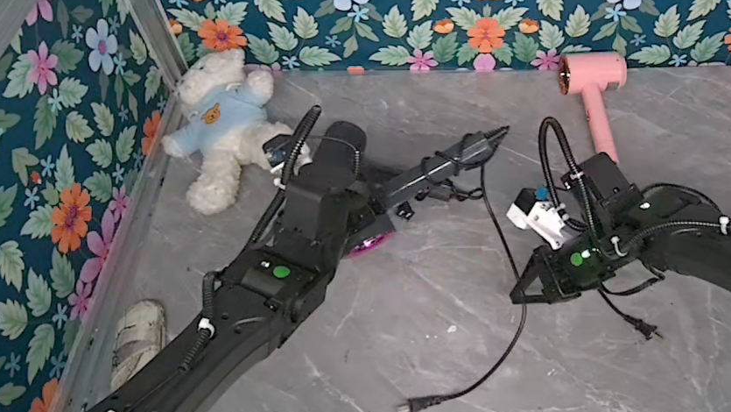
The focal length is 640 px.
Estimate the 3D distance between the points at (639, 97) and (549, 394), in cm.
58.8
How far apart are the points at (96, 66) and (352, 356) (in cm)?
60.7
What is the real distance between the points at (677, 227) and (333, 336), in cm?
52.3
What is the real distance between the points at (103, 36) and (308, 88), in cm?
34.7
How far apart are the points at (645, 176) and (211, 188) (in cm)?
70.7
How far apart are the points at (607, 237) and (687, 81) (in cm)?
66.1
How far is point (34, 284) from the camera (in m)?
0.872
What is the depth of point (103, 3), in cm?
103.3
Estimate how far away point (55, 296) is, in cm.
91.0
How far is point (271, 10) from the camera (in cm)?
115.5
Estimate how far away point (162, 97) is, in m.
1.239
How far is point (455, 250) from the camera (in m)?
0.996
